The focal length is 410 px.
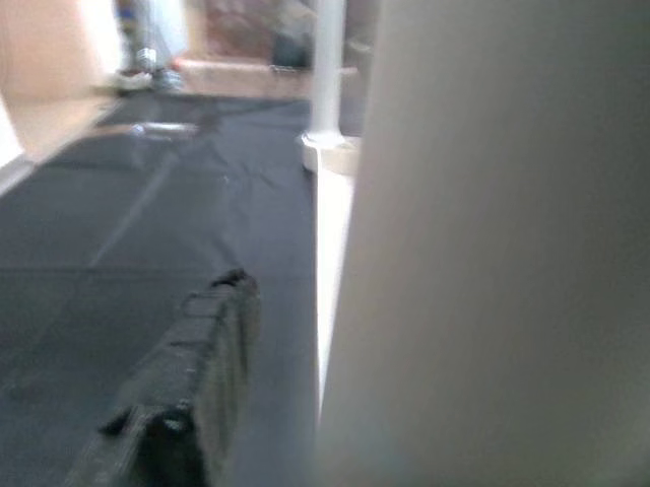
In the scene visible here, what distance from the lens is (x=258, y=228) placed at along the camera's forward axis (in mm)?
475

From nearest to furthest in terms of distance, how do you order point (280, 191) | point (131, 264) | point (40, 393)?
point (40, 393)
point (131, 264)
point (280, 191)

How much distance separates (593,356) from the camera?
0.163ft

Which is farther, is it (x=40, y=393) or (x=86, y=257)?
(x=86, y=257)

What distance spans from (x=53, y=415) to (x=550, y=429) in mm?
303

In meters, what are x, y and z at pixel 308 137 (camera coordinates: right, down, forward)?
(-0.026, -0.153, 0.622)

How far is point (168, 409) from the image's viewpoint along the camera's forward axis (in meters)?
0.06

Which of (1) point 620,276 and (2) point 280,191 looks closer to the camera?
(1) point 620,276

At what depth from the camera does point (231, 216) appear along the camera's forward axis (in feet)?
1.62

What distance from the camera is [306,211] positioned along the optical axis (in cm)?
52.0

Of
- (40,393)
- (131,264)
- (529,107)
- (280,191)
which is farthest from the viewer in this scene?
(280,191)

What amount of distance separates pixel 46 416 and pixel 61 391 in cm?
1.9

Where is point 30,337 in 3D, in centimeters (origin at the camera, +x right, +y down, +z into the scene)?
(-22.4, 7.4, 31.4)

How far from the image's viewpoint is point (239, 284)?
9.6 centimetres

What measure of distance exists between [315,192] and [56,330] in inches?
13.63

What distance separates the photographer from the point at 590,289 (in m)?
0.05

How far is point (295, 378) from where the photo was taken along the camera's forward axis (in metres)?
0.30

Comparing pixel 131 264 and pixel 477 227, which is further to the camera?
pixel 131 264

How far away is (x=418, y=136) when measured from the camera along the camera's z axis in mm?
47

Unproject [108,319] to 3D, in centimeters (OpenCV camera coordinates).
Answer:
(-17.7, 6.5, 33.6)

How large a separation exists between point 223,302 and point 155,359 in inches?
0.73

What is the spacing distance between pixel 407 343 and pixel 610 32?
41 millimetres
